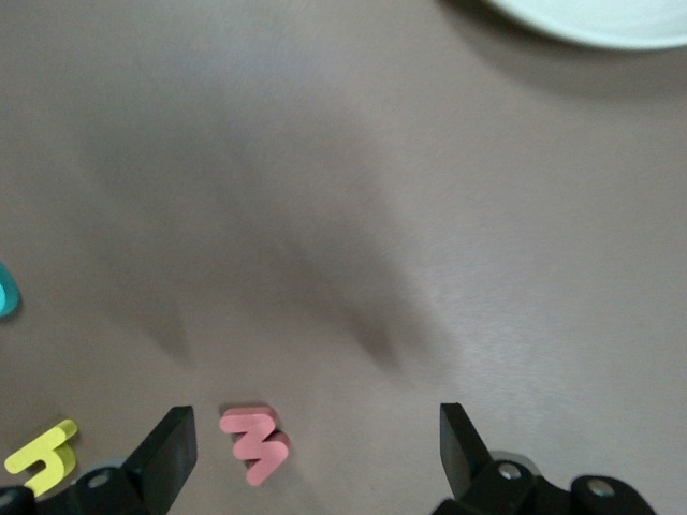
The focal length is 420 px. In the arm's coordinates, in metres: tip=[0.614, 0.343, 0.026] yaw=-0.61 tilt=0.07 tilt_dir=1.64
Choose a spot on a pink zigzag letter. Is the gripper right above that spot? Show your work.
Pink zigzag letter: at (256, 440)
Spot straight below the gripper: (324, 384)
Gap right in the image: about -0.031 m
Gap up in the image: about -0.023 m
Image right, in the arm's axes = (cos(yaw), sin(yaw)) = (cos(-0.61), sin(-0.61)) = (0.820, -0.573)
Image up, in the arm's axes = (-sin(yaw), cos(yaw)) = (0.573, 0.820)
Move = gap right * image right + gap up * image up = -0.031 * (0.820, -0.573) + (-0.023) * (0.573, 0.820) = (-0.039, -0.001) m
New position = tip + move = (0.614, 0.343) + (-0.039, -0.001) = (0.575, 0.342) m
Distance to move = sqrt((-0.039)^2 + (-0.001)^2) = 0.039 m
Lined up (within 0.02 m)? 0.039 >= 0.02, so no
